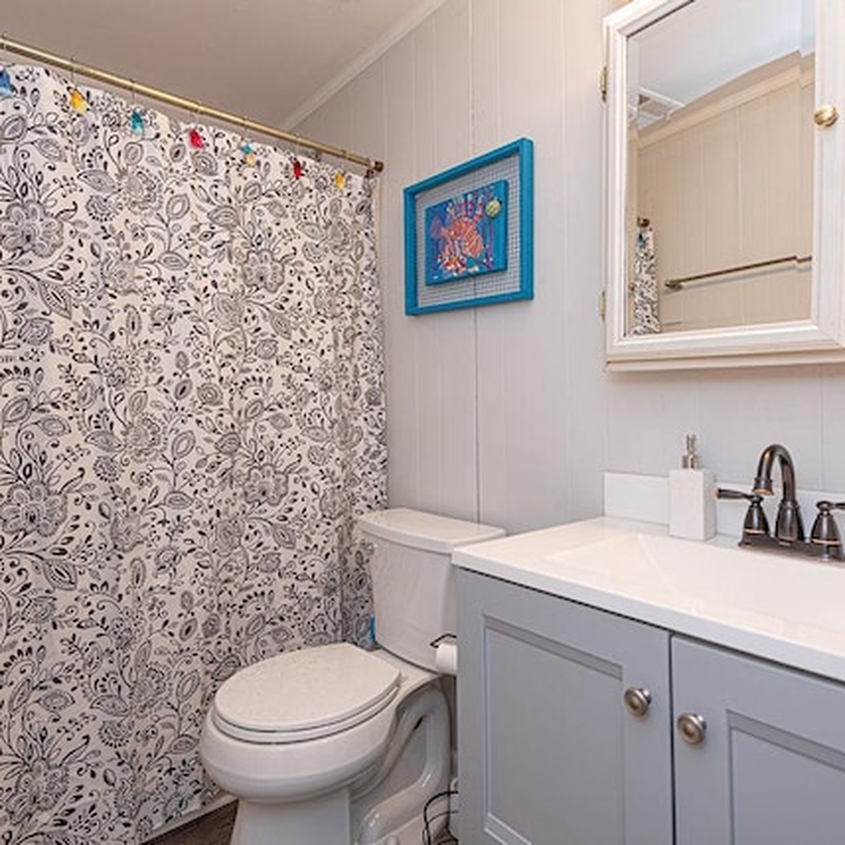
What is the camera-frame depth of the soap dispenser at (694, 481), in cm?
110.2
